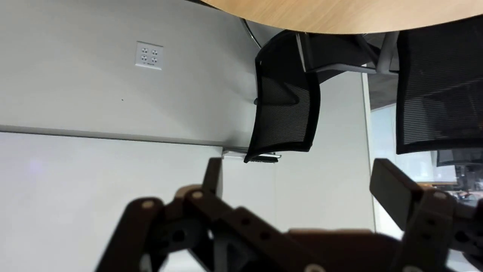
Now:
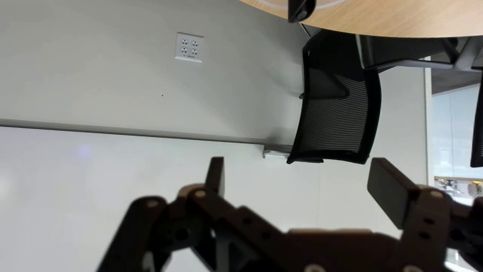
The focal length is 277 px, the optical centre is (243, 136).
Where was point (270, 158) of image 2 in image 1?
[228, 159]
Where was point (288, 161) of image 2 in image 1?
[245, 161]
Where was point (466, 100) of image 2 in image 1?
hidden
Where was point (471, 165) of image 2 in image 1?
[397, 152]
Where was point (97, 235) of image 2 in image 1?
[53, 240]
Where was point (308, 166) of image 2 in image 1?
[263, 167]
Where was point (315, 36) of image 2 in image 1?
[265, 46]
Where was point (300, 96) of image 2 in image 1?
[254, 101]
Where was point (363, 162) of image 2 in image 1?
[308, 150]
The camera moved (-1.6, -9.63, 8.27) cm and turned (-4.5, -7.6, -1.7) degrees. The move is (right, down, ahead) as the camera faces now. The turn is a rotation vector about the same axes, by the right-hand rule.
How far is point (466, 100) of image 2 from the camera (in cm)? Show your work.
Match in image 1: hidden, so can't triangulate
Depth by eye ≈ 300.4 cm
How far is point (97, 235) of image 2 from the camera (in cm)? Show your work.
Match in image 1: (53, 240)
Lens distortion: small
Without the rotation = (53, 240) rotated by (4.5, 7.6, 1.7) degrees = (104, 205)
Parallax in y = 205 - 235 = -30 px
Pixels from centre = 205 - 136 = 69 px
Depth = (focal length * move down - pixels from centre * move ahead) / parallax = (277 * (-9.63) - 69 * 8.27) / (-30) = (-2667.51 - 570.63) / (-30) = -3238.14 / (-30) = 107.9 cm
